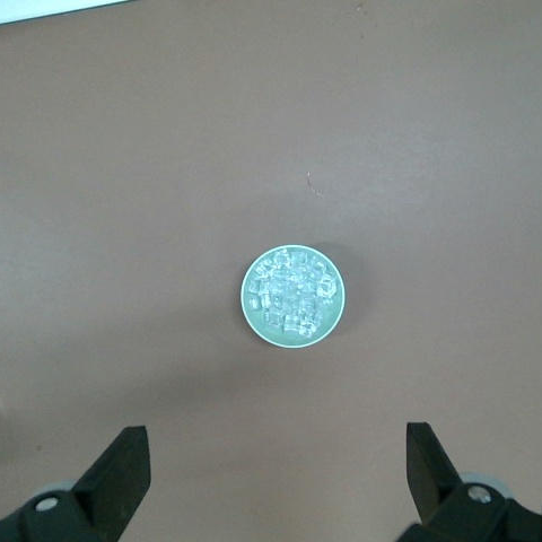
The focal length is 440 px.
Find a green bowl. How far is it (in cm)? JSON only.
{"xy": [283, 339], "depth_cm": 58.3}
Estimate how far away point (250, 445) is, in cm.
63.7
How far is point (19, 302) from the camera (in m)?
0.62
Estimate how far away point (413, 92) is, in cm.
59.9
